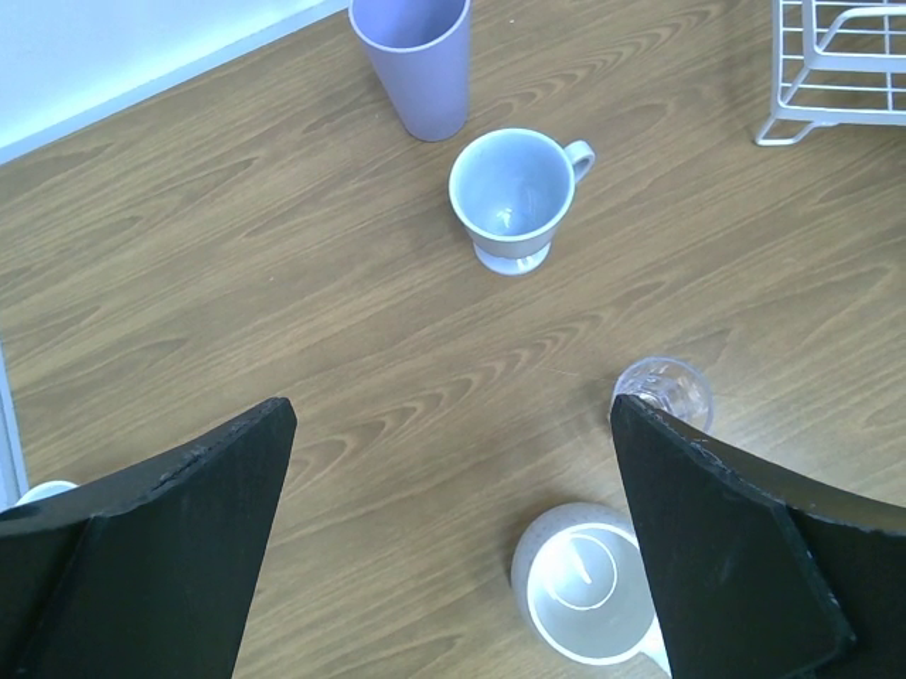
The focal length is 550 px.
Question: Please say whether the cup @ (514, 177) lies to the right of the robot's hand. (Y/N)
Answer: Y

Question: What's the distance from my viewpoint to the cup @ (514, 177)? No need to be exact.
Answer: 17 inches

